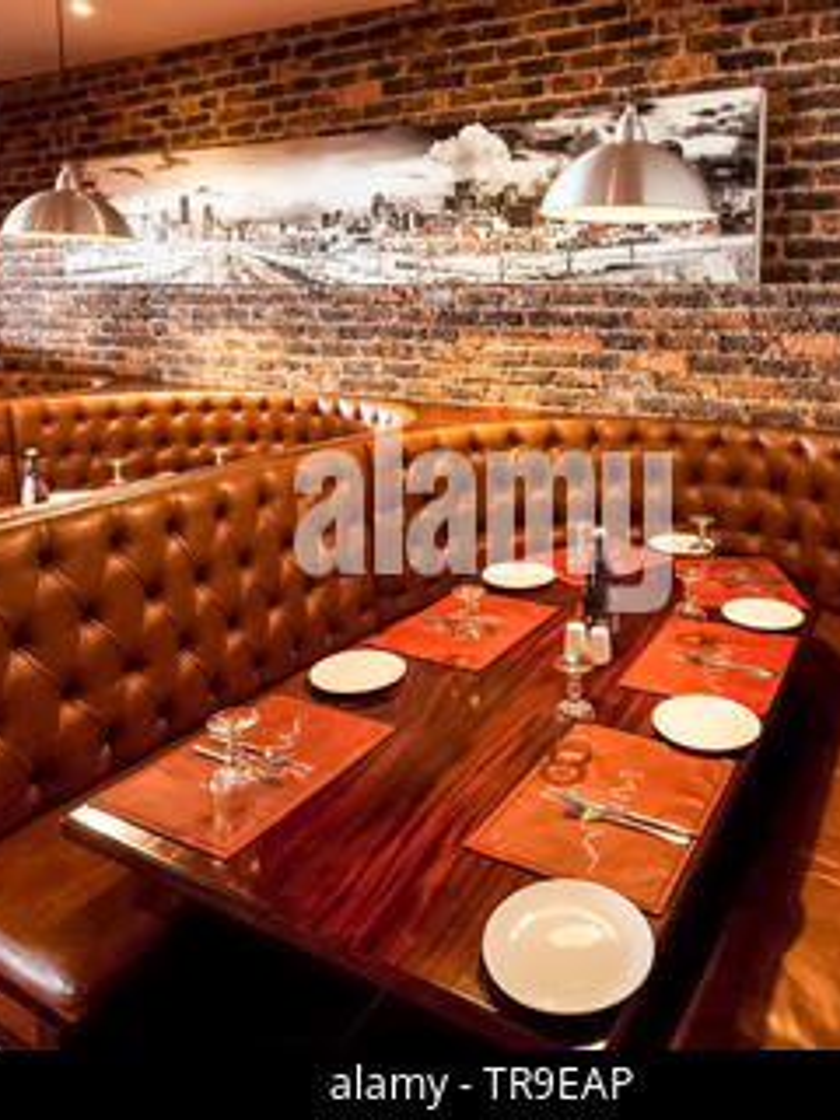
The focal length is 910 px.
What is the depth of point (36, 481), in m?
3.360
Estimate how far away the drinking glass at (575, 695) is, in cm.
180.8
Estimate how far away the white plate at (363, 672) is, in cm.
194.7
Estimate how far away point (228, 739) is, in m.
1.617
